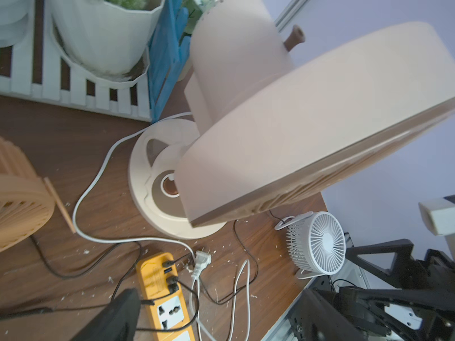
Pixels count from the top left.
Q: If a scanner read the photo column by column starting from the left, which would it reach first: the white fan at (317,245) or the orange-yellow power strip?
A: the orange-yellow power strip
Q: From the camera's viewpoint, would 'go left of the white fan at (317,245)' be a good hint for finding the orange fan at (0,200)?
A: yes
Q: A curtain drawn sideways across the camera's view hides the orange fan at (0,200) sooner than the orange-yellow power strip. Was it drawn from the left or right?
A: left
Q: If someone said the orange fan at (0,200) is nearer the camera than the orange-yellow power strip, would they be right or wrong?
A: right
